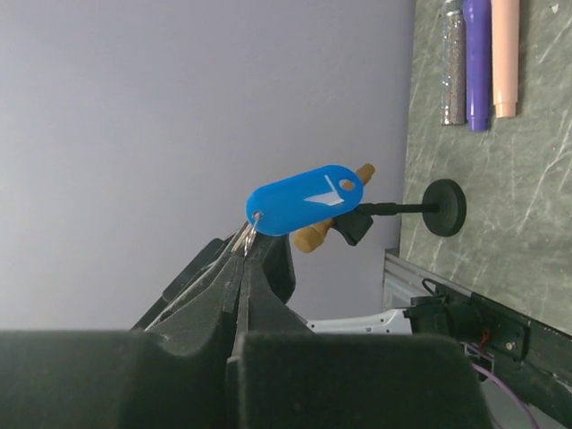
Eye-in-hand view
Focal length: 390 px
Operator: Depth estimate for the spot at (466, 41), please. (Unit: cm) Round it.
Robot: About 66 cm
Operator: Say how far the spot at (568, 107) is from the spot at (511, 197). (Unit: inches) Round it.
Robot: About 6 in
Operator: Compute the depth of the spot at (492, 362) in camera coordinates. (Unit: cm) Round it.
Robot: About 65 cm
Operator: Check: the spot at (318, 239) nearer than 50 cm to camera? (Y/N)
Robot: N
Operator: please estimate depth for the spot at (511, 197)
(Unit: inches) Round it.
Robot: About 24 in
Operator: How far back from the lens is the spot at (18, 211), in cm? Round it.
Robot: About 72 cm
